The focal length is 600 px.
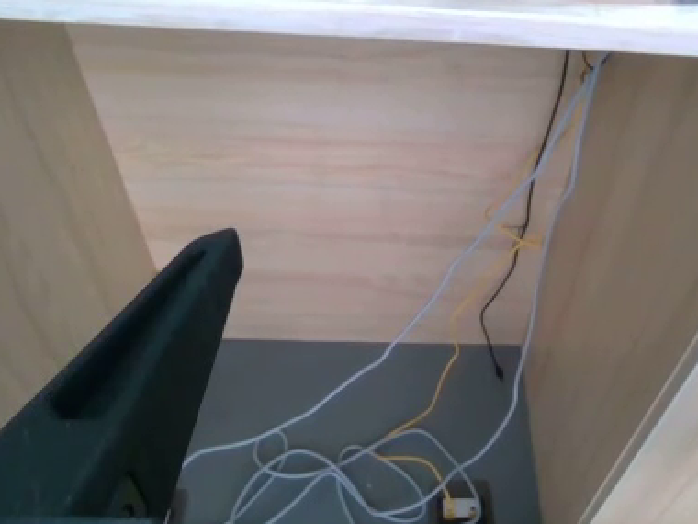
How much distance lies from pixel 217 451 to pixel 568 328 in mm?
688

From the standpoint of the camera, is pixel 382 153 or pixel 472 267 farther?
pixel 472 267

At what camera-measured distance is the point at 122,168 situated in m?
1.07

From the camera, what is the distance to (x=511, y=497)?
108.2 cm

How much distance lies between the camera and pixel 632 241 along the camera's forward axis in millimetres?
693

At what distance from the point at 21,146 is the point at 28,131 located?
24 mm

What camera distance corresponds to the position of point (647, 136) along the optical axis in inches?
25.97

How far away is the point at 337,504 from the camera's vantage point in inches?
43.68

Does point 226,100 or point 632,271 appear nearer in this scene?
point 632,271

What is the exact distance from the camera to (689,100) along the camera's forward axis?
563mm

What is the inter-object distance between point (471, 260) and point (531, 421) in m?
0.33

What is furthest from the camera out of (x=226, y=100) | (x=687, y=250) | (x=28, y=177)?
(x=226, y=100)

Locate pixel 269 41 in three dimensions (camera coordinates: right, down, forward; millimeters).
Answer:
(-108, -306, 886)

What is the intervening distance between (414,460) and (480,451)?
12.6 cm

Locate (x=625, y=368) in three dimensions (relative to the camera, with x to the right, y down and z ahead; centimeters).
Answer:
(33.0, 12.8, 70.0)

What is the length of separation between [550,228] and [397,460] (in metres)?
0.51

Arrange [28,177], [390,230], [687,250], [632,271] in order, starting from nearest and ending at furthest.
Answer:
[687,250] → [632,271] → [28,177] → [390,230]

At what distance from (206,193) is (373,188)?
0.930 ft

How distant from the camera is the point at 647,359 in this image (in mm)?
641

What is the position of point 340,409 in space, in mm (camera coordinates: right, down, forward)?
(-14, 291, 1222)

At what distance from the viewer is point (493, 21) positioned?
1.079 ft

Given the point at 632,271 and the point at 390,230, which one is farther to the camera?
the point at 390,230

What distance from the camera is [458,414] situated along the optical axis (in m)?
1.19
